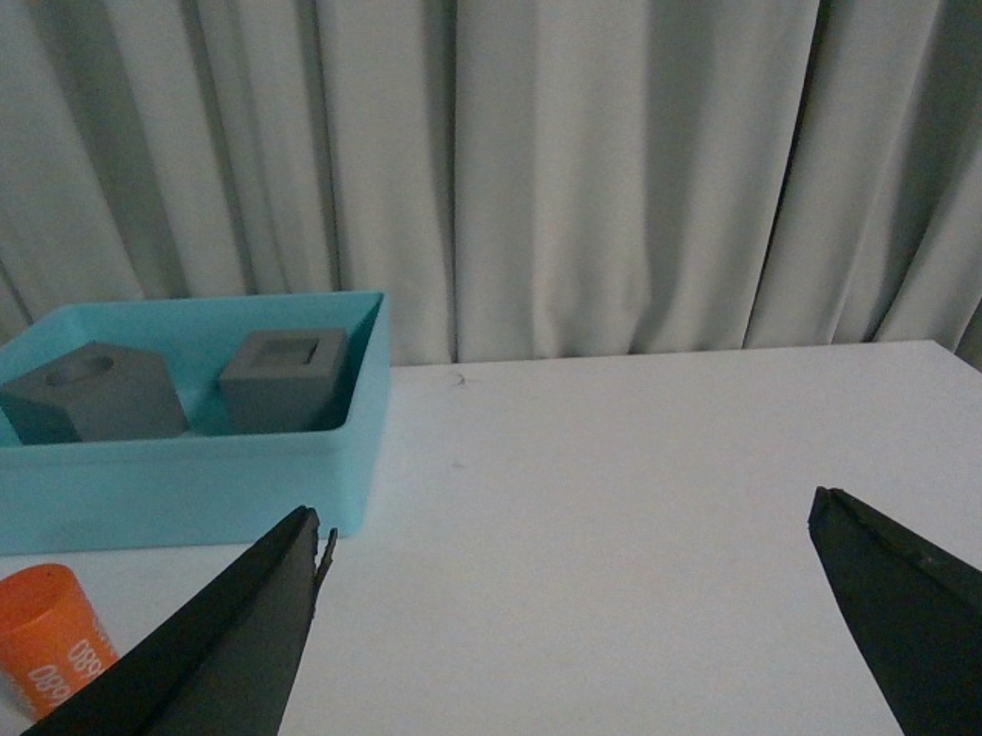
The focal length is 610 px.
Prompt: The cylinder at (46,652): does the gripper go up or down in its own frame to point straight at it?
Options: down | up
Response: down

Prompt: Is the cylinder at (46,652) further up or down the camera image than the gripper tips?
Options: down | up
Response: down

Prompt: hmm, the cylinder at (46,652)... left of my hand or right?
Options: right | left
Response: left

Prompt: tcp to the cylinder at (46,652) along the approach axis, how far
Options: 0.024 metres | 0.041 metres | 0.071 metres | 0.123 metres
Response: 0.123 metres

